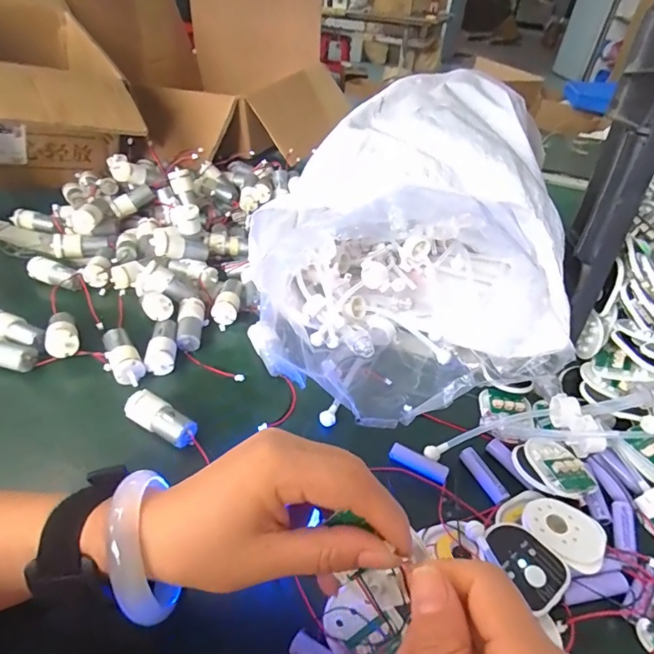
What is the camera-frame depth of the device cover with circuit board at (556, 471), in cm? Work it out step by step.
Edges: (537, 437), (581, 497)
Actual size across the line of sight ≈ 6.2 cm
Size in pixels = sqrt((581 - 537)^2 + (497 - 437)^2) = 74 px
Focal length ≈ 450 px
Distance = focal length * actual size / size in pixels = 450 * 6.2 / 74 = 37.7 cm
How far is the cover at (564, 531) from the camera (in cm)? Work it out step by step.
Edges: (528, 502), (602, 566)
Actual size across the line of sight ≈ 7.4 cm
Size in pixels = sqrt((602 - 528)^2 + (566 - 502)^2) = 98 px
Distance = focal length * actual size / size in pixels = 450 * 7.4 / 98 = 34.0 cm
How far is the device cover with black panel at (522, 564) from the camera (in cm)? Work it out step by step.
Edges: (495, 524), (555, 606)
Actual size across the line of sight ≈ 7.3 cm
Size in pixels = sqrt((555 - 495)^2 + (606 - 524)^2) = 102 px
Distance = focal length * actual size / size in pixels = 450 * 7.3 / 102 = 32.2 cm
